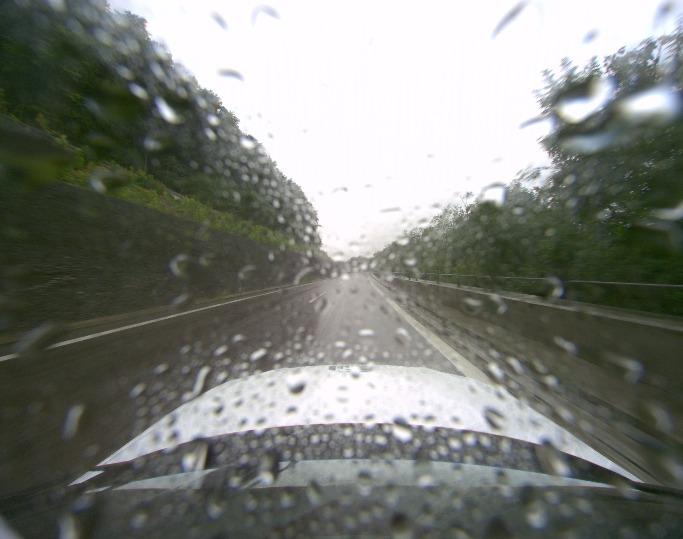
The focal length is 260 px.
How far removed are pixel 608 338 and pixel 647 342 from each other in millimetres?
469

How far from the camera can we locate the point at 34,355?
16.4 feet

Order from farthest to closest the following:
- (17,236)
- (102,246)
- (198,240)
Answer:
(198,240) → (102,246) → (17,236)

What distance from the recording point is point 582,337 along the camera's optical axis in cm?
366

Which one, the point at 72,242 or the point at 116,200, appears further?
the point at 116,200

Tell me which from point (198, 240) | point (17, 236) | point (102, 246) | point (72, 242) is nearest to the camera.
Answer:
point (17, 236)

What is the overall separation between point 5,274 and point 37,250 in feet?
3.29

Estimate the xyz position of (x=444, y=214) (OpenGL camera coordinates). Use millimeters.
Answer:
(23810, 12945, -62272)

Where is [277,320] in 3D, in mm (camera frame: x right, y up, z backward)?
(-2182, -1628, -8046)

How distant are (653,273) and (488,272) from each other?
825 centimetres

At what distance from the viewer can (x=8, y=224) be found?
21.0 ft

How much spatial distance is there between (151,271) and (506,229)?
17.4 meters

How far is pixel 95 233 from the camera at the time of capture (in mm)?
8595

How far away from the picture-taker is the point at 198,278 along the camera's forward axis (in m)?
13.6

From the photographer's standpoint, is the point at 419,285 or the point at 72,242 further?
the point at 419,285

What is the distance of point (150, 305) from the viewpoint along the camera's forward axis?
983 cm

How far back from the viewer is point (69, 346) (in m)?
5.49

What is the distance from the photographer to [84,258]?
26.6 feet

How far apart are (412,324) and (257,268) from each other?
17.4 metres

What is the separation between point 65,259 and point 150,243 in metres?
3.71

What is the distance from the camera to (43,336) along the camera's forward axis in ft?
19.1

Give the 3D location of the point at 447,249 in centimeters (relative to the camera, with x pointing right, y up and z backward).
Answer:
(1999, 361, -5055)

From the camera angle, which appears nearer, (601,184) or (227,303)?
(601,184)
